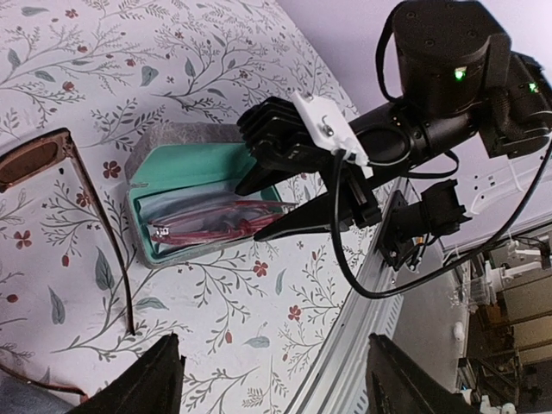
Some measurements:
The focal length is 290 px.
Depth reading at the dark sunglasses at x=34, y=159? Report lengths in cm.
15.6
Depth reading at the surface at x=92, y=249? Report lengths in cm.
18.7
Depth reading at the surface at x=492, y=201? Report lengths in cm.
36.4
